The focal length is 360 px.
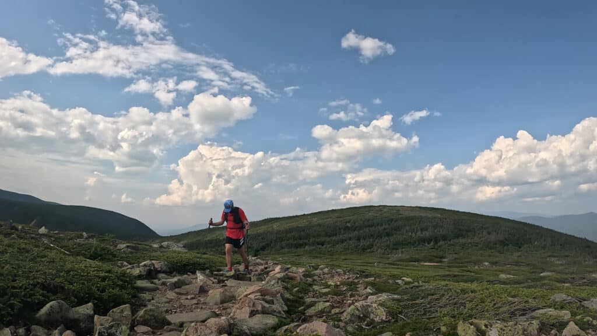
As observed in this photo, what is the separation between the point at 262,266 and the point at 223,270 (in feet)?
14.6

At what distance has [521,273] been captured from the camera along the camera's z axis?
1832 inches

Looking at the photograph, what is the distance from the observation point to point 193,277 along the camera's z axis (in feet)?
52.9

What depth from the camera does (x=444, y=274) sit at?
115 feet

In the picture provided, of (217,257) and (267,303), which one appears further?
(217,257)

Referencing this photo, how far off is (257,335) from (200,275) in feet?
23.4

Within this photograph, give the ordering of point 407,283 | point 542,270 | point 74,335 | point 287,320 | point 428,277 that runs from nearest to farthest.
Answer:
1. point 74,335
2. point 287,320
3. point 407,283
4. point 428,277
5. point 542,270

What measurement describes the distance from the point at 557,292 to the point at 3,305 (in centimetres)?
2109

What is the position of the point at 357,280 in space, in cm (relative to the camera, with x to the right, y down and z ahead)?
(300, 574, 1833)

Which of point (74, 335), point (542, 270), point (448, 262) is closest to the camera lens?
point (74, 335)

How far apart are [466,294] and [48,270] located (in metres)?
14.8

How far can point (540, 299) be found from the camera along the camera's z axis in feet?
43.6

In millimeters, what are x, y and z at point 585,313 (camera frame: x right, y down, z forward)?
(9241, 4691, 11555)

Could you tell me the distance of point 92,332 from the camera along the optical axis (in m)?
9.25

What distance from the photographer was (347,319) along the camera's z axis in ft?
34.2

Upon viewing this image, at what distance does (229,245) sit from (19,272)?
8451 mm

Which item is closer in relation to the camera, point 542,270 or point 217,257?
point 217,257

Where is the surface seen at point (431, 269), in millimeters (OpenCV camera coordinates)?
(16843, 12919, 45500)

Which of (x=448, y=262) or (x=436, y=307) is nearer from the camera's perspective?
(x=436, y=307)

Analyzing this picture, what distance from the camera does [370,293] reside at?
14.1m

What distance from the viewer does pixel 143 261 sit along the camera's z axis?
1948 cm

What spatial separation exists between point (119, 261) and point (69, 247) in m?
4.84

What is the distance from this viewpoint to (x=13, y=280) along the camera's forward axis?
10.4 meters
